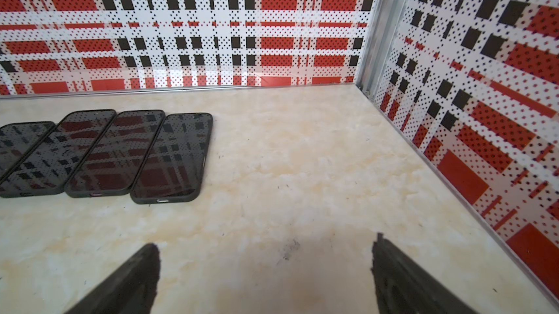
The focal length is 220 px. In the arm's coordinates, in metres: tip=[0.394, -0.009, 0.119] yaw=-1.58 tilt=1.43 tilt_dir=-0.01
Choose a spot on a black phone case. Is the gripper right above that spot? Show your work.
Black phone case: at (104, 193)
Going straight down, the gripper lands: below the picture
Error right in the picture ≈ -0.175 m
Error up in the picture ≈ 0.116 m
Picture right, in the arm's axes = (cos(yaw), sin(yaw)) = (cos(-1.58), sin(-1.58)) = (-0.009, -1.000)
Picture up, in the arm's axes = (-sin(yaw), cos(yaw)) = (1.000, -0.009)
Move = error right × picture right + error up × picture up = -0.175 × (-0.009, -1.000) + 0.116 × (1.000, -0.009) = (0.118, 0.174) m
Goal = tip + move = (0.394, -0.009) + (0.118, 0.174) = (0.512, 0.165) m
Length of the move = √(0.118² + 0.174²) = 0.210 m
Lined up (within 0.02 m)? 0.210 ≥ 0.02, so no
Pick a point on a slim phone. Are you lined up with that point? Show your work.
Slim phone: at (108, 170)
Going straight down, the gripper lands: below the picture
Error right in the picture ≈ -0.186 m
Error up in the picture ≈ 0.146 m
Picture right, in the arm's axes = (cos(yaw), sin(yaw)) = (cos(-1.58), sin(-1.58)) = (-0.009, -1.000)
Picture up, in the arm's axes = (-sin(yaw), cos(yaw)) = (1.000, -0.009)
Move = error right × picture right + error up × picture up = -0.186 × (-0.009, -1.000) + 0.146 × (1.000, -0.009) = (0.148, 0.185) m
Goal = tip + move = (0.394, -0.009) + (0.148, 0.185) = (0.542, 0.176) m
Length of the move = √(0.148² + 0.185²) = 0.237 m
Lined up (within 0.02 m)? 0.237 ≥ 0.02, so no
